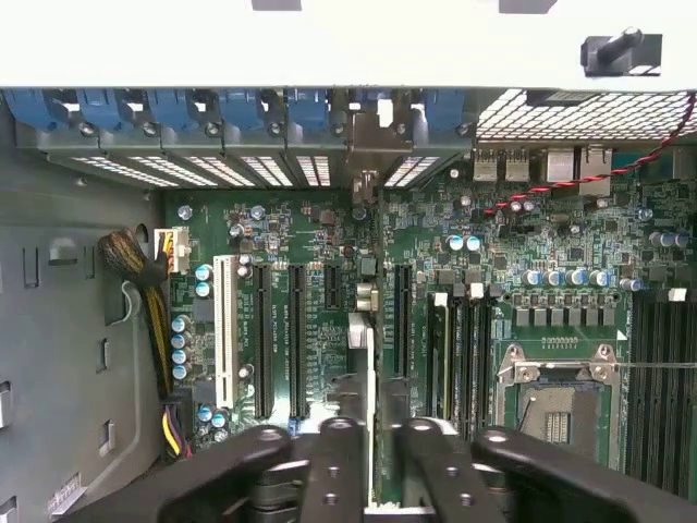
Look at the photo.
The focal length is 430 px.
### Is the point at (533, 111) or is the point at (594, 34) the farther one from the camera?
point at (533, 111)

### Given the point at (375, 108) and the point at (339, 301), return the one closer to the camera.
point at (375, 108)

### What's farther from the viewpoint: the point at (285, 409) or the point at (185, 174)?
point at (285, 409)

